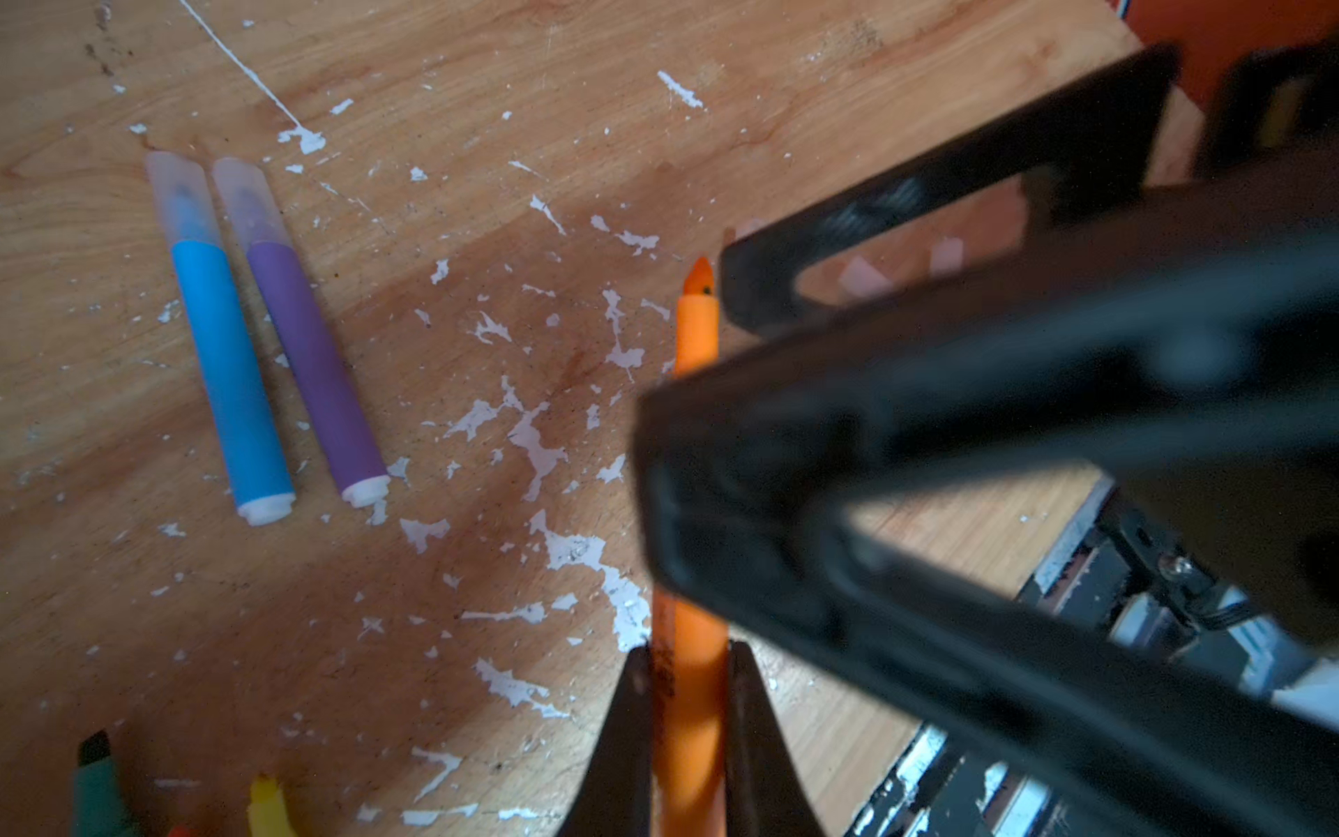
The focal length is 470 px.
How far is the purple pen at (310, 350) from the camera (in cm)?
17.2
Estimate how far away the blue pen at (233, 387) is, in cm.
16.6
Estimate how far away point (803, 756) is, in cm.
18.7
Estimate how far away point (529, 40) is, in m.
0.237
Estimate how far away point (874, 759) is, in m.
0.194
